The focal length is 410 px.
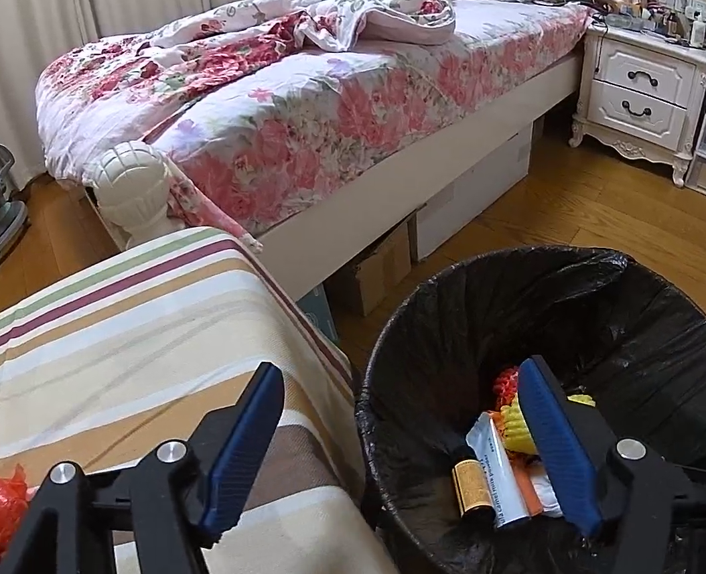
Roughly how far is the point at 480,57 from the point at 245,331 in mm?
885

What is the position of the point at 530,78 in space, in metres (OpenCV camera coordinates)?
(0.523, -0.630, 1.041)

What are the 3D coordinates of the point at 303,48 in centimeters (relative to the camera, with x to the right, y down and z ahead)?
(-10.7, -45.3, 69.0)

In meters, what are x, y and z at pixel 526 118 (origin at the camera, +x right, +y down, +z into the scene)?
(0.542, -0.536, 1.142)

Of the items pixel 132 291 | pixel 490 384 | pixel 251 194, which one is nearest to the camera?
pixel 132 291

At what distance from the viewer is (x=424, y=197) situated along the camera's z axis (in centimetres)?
91.6

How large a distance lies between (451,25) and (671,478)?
86.0 centimetres

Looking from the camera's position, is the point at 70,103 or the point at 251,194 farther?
the point at 70,103

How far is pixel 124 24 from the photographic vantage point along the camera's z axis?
1.95m

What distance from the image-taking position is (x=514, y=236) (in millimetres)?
1167

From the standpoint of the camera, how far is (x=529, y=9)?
107.7cm

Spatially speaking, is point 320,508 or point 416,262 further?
point 416,262

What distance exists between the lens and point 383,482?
20.0cm

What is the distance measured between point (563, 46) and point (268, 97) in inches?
45.48

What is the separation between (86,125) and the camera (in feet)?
1.56

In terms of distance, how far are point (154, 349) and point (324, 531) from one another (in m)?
0.13

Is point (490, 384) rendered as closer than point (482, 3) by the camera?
Yes

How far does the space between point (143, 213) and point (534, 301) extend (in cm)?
40.9

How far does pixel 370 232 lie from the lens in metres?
0.83

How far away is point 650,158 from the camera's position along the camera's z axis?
126.9 centimetres

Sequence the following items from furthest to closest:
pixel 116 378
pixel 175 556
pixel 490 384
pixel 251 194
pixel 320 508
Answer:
pixel 251 194, pixel 490 384, pixel 116 378, pixel 320 508, pixel 175 556

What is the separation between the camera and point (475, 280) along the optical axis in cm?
31.0

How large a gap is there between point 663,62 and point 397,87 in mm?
1169
